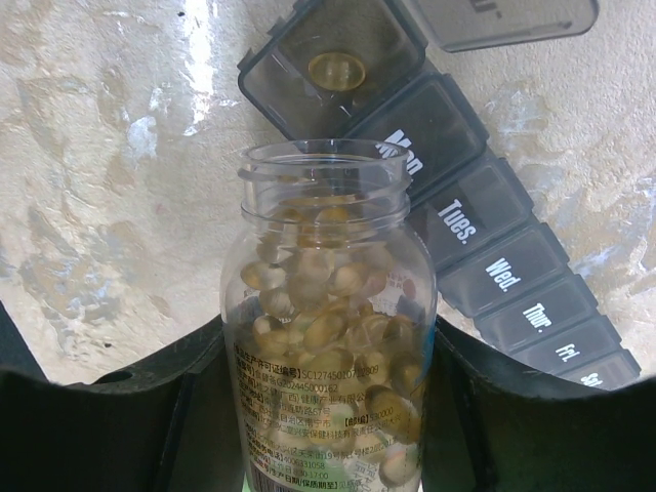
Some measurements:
Less than 0.04 metres between the lens and the spot at pixel (313, 467)? (Y/N)
N
Less than 0.2 metres between the lens and the spot at pixel (509, 188)? (Y/N)
Y
Less than 0.1 metres between the lens and the spot at pixel (100, 452)? (Y/N)
Y
Less than 0.1 metres between the lens and the spot at pixel (58, 208)? (Y/N)
N
Less than 0.12 metres between the lens and the spot at pixel (566, 217)? (Y/N)
N
Less than 0.2 metres between the lens and the spot at pixel (478, 313)? (Y/N)
Y
